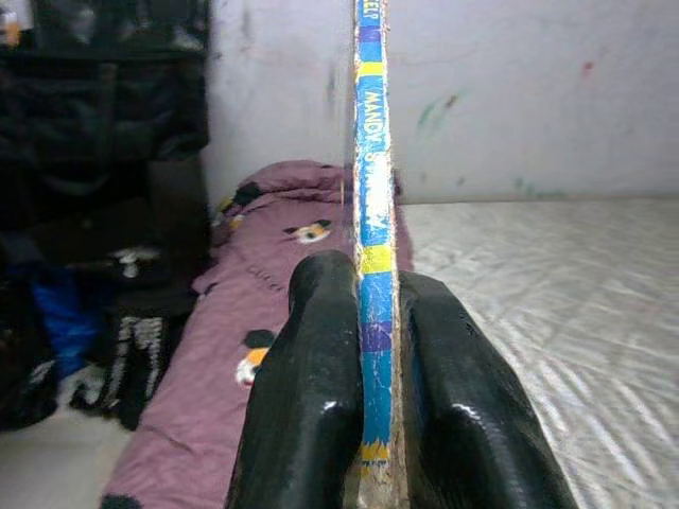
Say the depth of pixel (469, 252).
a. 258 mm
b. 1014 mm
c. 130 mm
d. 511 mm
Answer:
b.
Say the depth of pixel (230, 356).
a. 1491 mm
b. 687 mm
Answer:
b.
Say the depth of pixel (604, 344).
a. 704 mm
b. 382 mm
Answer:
a.
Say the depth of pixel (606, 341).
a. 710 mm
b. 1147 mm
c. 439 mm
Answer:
a.
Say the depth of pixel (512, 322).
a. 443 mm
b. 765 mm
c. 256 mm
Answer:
b.
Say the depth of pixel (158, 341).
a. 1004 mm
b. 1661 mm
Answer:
a.
